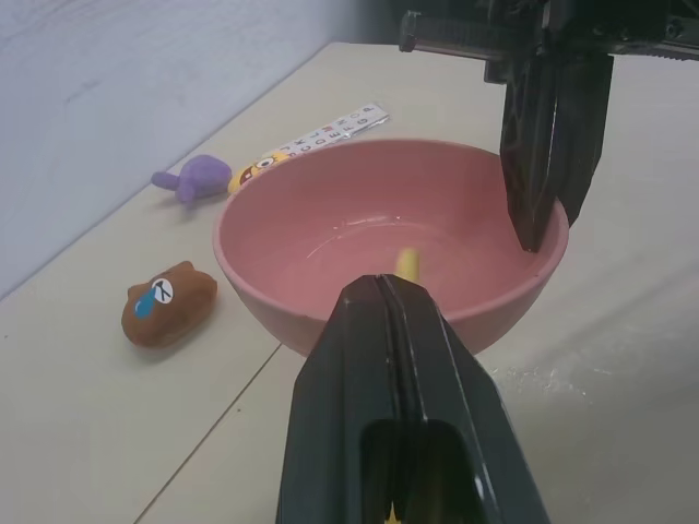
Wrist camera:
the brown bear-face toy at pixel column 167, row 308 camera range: 391 millimeters.
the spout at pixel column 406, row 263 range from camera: 186 millimeters.
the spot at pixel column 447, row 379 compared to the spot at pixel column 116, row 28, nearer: The spot at pixel column 447, row 379.
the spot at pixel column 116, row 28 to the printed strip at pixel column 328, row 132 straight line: 320 millimeters.
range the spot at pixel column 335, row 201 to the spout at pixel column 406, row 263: 50 millimeters.
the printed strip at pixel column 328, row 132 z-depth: 644 millimeters.
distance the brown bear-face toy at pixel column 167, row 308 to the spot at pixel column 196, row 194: 222 millimeters.
